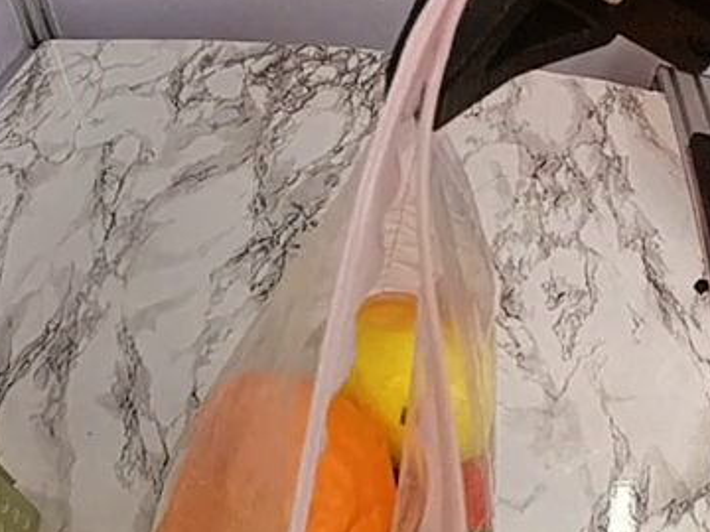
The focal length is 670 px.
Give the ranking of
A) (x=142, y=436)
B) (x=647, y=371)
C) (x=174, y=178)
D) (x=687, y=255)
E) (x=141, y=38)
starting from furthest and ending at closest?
(x=141, y=38) > (x=174, y=178) > (x=687, y=255) > (x=647, y=371) > (x=142, y=436)

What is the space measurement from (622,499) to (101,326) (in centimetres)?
37.1

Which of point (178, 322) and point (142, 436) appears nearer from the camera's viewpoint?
point (142, 436)

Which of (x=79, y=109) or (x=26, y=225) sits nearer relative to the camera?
(x=26, y=225)

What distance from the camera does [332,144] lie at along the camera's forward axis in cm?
57.1

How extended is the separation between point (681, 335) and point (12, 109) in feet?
2.156

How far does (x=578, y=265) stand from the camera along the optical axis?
486 mm

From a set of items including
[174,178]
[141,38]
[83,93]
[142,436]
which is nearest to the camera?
[142,436]

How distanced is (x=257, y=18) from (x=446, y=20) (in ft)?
2.155

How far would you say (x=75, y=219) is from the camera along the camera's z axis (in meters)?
0.520

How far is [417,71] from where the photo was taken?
99 mm

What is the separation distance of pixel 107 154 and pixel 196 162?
8.8cm

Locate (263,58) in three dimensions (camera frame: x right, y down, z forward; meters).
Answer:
(-0.091, -0.214, 0.657)

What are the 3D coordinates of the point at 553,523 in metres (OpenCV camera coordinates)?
(0.120, 0.150, 0.365)

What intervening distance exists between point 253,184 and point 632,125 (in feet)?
1.177

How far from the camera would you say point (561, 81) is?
0.632 meters

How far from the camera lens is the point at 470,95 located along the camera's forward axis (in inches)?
4.89

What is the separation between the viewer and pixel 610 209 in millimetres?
523

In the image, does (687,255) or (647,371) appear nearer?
(647,371)

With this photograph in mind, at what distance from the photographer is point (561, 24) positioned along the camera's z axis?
14.1 centimetres

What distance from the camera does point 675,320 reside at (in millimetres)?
454

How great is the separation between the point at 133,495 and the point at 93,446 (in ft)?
0.149

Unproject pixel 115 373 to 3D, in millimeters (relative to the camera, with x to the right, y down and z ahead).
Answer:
(-163, 73, 429)
